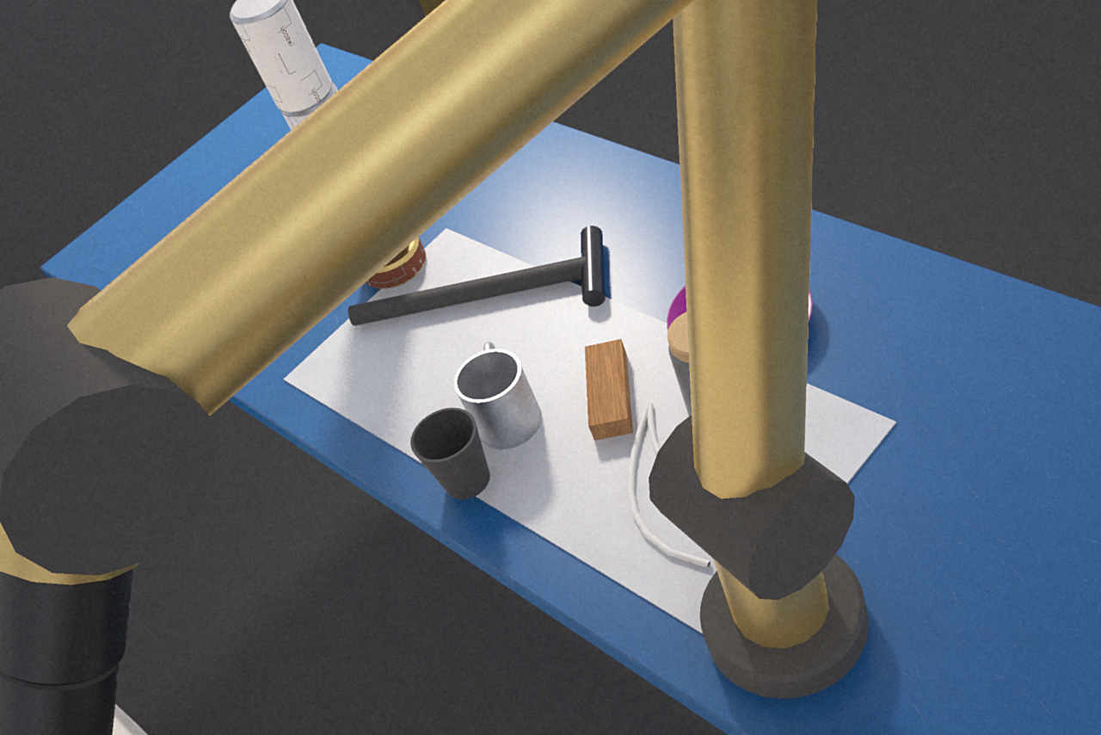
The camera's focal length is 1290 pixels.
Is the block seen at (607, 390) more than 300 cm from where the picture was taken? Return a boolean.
False
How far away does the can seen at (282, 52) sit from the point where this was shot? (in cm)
About 135 cm.
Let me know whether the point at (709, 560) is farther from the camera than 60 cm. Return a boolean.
True
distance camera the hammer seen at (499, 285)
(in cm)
About 151 cm.
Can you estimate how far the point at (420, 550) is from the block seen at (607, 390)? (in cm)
About 115 cm.
